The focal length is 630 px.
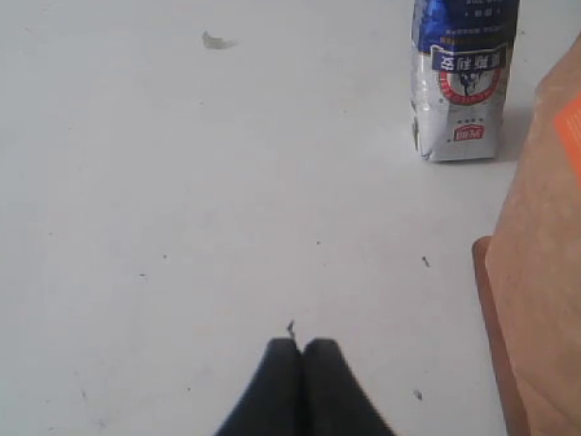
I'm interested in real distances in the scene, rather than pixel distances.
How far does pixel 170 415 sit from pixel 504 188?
0.212 meters

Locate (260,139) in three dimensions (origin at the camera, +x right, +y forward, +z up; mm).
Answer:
(-19, 399, 50)

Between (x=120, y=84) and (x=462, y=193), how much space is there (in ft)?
0.853

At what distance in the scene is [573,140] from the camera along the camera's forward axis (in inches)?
8.53

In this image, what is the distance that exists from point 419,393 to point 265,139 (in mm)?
197

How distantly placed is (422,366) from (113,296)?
0.147m

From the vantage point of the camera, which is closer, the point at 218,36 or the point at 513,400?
the point at 513,400

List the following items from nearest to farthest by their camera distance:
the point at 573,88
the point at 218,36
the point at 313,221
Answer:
the point at 573,88
the point at 313,221
the point at 218,36

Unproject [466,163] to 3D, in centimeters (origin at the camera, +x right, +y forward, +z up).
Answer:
(10.1, 36.7, 3.1)

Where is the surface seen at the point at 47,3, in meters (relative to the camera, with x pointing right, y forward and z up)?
(-0.222, 0.588, 0.196)

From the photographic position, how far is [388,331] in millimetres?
282

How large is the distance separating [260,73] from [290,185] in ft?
0.450

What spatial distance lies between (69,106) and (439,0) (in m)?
0.262

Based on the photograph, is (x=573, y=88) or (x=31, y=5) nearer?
(x=573, y=88)

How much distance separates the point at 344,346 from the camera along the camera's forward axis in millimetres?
277

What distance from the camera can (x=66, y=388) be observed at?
26.8cm

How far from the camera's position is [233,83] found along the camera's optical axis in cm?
45.6

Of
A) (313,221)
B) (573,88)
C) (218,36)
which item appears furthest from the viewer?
(218,36)

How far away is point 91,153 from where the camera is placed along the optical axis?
0.398m

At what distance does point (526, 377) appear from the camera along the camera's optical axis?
0.777 ft

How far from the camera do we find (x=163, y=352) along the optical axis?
0.280 metres

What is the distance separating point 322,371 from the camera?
0.332 ft

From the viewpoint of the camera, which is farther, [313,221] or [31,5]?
[31,5]
